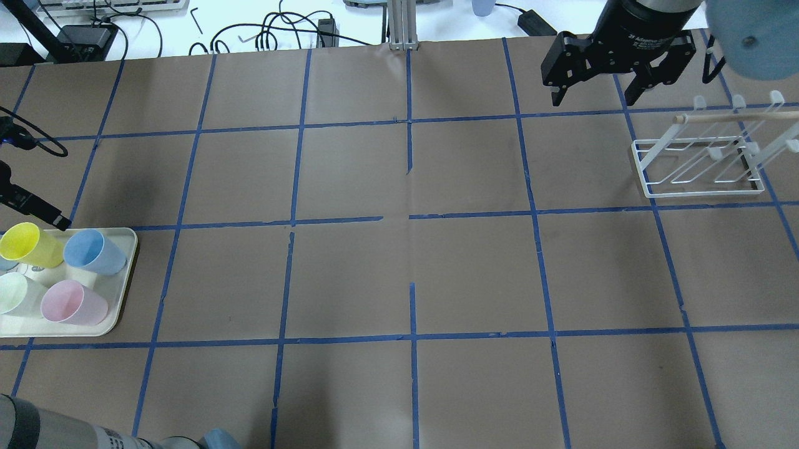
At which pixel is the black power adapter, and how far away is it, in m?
(530, 22), 1.164 m
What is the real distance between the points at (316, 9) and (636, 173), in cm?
96.5
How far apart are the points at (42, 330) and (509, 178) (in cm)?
95.5
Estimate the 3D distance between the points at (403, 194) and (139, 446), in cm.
61.0
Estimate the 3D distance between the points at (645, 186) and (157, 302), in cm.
98.4
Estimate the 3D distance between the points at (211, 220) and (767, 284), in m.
1.07
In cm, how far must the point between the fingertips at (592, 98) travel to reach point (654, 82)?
7.1
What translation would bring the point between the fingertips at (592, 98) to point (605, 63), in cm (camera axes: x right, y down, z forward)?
-2.4, -1.2, -8.7
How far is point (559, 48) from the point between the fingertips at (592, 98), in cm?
11.5
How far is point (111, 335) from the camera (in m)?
0.81
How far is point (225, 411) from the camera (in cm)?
74.8
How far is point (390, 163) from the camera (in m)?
0.94
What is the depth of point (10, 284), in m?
0.80
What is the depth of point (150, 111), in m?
1.04
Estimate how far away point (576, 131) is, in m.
0.94
